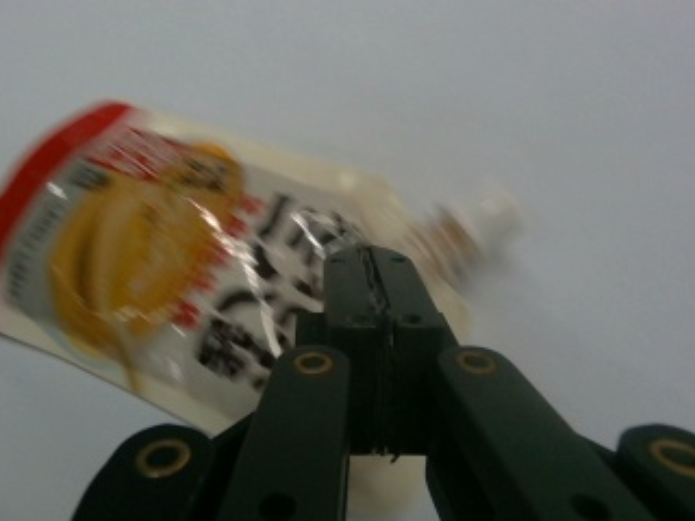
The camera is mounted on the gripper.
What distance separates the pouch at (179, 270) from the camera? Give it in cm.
The depth is 13.6cm.
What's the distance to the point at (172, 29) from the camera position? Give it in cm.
Its depth is about 19.9cm.
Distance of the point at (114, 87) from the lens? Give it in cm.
The point at (114, 87) sits about 18.7cm away.
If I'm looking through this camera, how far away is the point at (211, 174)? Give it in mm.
153mm.
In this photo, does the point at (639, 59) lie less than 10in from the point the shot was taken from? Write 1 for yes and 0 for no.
1
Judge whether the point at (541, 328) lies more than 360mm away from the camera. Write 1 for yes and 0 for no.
0
